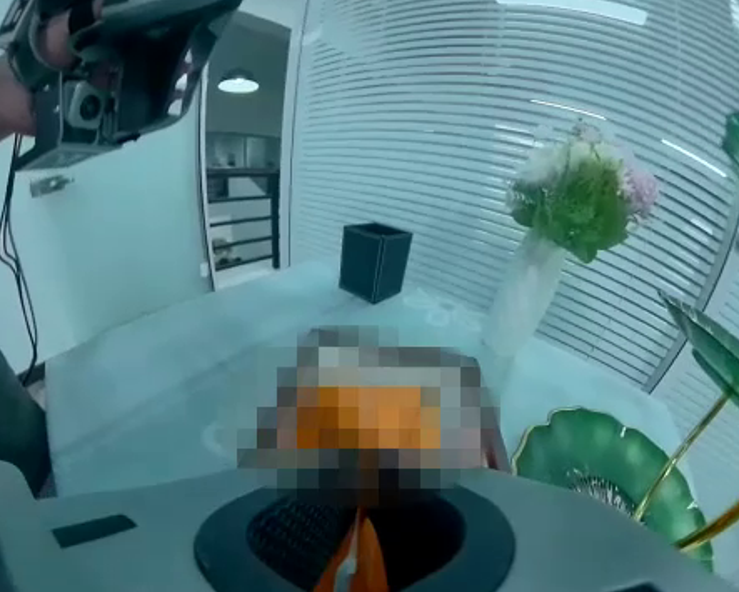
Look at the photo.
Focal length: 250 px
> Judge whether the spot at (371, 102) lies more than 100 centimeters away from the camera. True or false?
False
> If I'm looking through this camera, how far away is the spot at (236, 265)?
176.0 centimeters
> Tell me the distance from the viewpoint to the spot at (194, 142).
106.4 centimeters
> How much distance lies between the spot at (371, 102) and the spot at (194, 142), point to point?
110.9 centimeters
